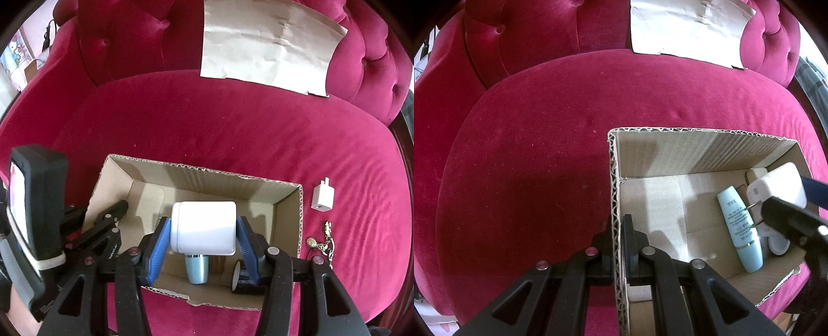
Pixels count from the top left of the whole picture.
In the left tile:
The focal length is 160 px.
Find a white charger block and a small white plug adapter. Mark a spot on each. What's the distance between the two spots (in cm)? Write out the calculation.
White charger block: pixel (204, 227), depth ≈ 11.4 cm
Small white plug adapter: pixel (323, 198), depth ≈ 16.6 cm
Difference in the image plane ≈ 15.5 cm
Depth difference = 16.6 − 11.4 = 5.2 cm
Straight-line distance = √(difference in the image plane² + depth difference²) = √(15.5² + 5.2²) = 16.3 cm
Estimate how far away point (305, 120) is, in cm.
23.7
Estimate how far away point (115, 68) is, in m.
0.33
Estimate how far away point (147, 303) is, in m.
0.15
